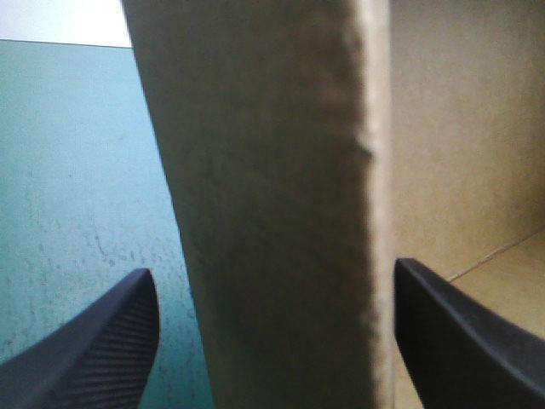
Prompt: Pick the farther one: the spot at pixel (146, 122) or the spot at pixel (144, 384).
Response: the spot at pixel (146, 122)

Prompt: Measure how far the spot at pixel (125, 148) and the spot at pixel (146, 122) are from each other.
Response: Best guess: 1.9 inches.

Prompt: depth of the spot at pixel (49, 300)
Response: 14.7 inches from the camera.

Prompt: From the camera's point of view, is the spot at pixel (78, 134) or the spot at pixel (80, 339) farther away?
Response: The spot at pixel (78, 134) lies farther out.

